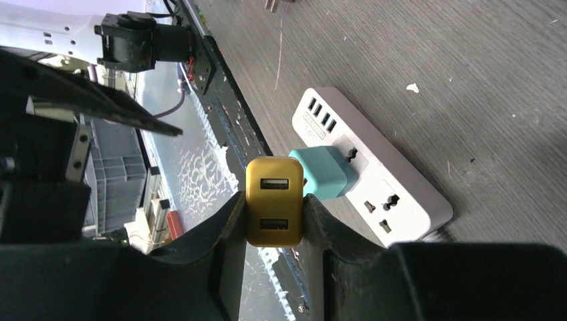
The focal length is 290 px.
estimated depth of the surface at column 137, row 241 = 39.3 inches
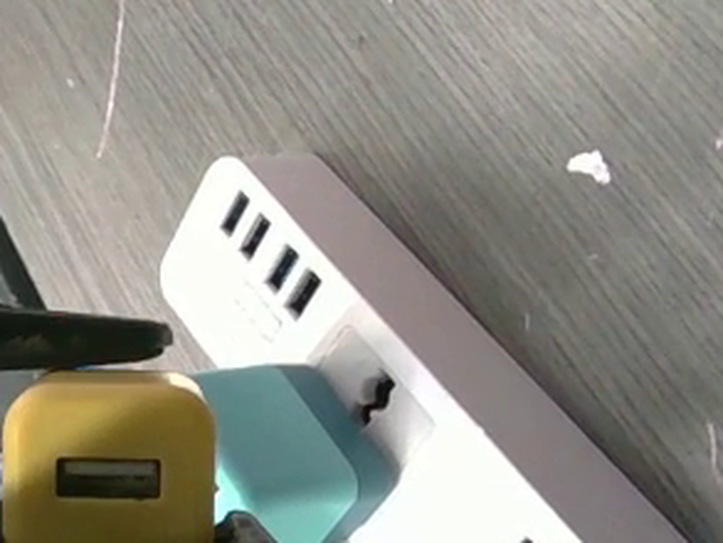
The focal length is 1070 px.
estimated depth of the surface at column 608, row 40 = 9.8 inches
